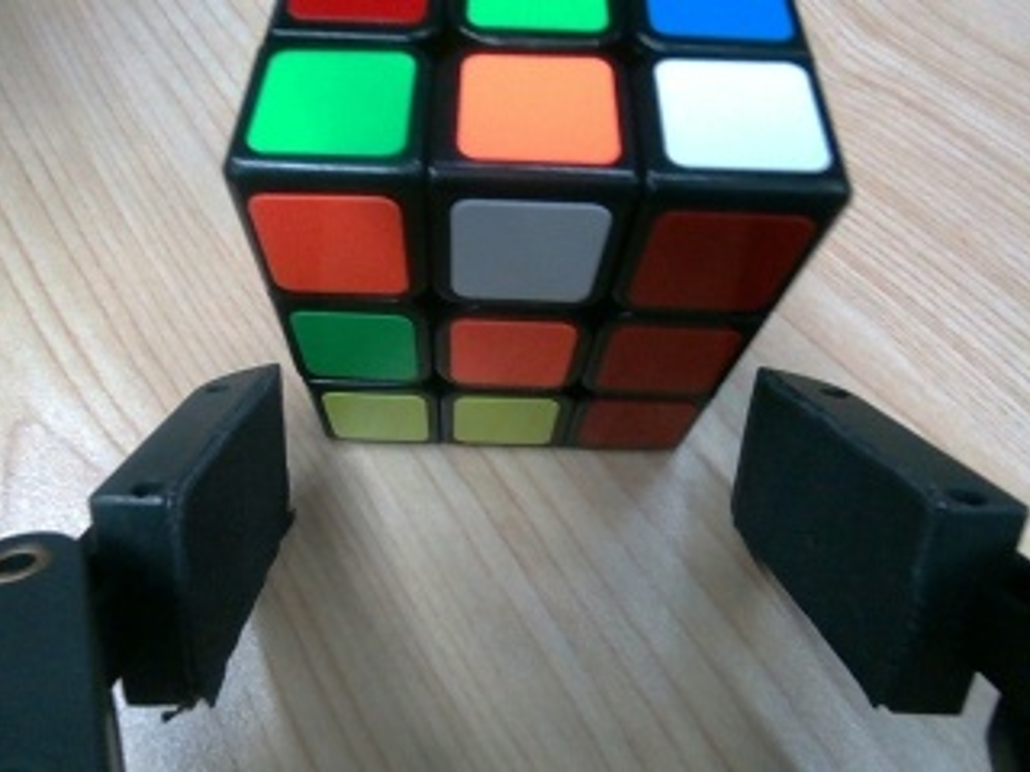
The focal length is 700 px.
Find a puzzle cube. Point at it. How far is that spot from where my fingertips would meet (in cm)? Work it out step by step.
Where the fingertips would meet: pixel (498, 426), depth ≈ 11.2 cm
Puzzle cube: pixel (535, 226), depth ≈ 5.9 cm
Ahead = object depth - fingertip depth = 5.9 - 11.2 = -5.3 cm
Right of the fingertips ≈ -0.1 cm
Down from the fingertips ≈ -2.0 cm
Distance = sqrt(ahead^2 + right^2 + down^2) = sqrt((-5.3)^2 + (-0.1)^2 + (-2.0)^2) = 5.7 cm
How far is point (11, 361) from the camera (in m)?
0.12
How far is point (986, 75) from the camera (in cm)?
15.1
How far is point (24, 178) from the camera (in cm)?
13.8
